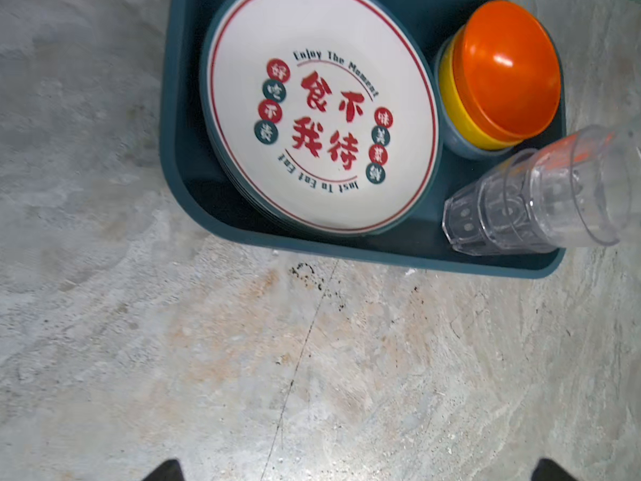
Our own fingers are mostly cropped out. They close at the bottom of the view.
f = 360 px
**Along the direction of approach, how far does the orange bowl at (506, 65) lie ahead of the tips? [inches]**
Approx. 12.9 in.

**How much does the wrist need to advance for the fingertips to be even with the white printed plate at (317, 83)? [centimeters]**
The white printed plate at (317, 83) is 26.7 cm ahead.

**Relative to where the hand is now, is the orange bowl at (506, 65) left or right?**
Going by the photo, right.

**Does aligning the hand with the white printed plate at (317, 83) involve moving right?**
No.

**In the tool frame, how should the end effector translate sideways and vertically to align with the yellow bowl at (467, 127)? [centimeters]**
The in-plane displacement from the gripper axis to the yellow bowl at (467, 127) amounts to 10.2 cm to the right and 4.9 cm up.

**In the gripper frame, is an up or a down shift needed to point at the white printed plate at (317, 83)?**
For pointing at the white printed plate at (317, 83), the required vertical shift in the gripper frame is up.

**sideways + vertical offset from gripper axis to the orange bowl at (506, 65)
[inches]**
To line the gripper up with the orange bowl at (506, 65) in its own frame, it should move 5.8 in to the right and 3.8 in up.

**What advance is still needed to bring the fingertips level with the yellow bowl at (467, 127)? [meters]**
The yellow bowl at (467, 127): 0.278 m.

